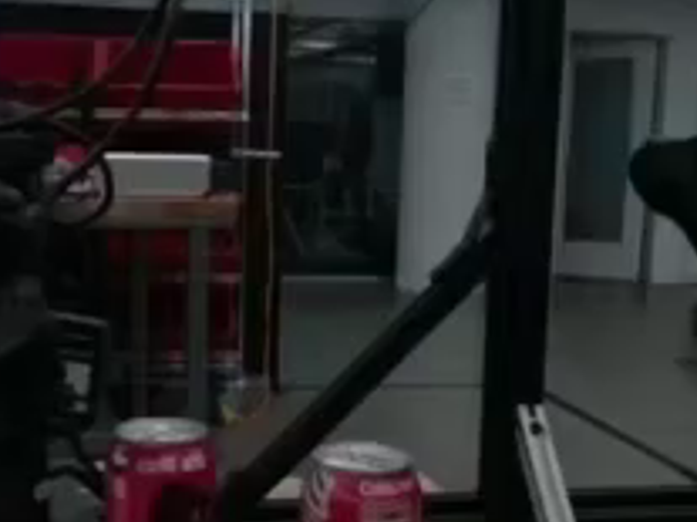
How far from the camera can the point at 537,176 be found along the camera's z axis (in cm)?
79.7

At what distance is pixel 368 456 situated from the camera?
0.588 meters

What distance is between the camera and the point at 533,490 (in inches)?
30.57

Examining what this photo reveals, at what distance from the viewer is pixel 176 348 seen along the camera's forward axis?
3.733 metres

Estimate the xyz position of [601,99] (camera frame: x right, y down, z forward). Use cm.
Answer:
(104.8, -66.8, 473.6)

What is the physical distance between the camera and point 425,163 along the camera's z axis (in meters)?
4.802

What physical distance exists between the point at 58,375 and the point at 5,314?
41 mm

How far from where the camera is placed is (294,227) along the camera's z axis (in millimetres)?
4657

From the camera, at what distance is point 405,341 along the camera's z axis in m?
0.781

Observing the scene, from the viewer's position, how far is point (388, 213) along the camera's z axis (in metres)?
4.797

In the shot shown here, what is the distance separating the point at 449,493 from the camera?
0.847m

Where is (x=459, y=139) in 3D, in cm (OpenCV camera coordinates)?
(46.2, -50.7, 476.5)

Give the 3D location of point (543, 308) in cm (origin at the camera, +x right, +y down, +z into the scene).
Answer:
(13.9, 3.5, 80.1)
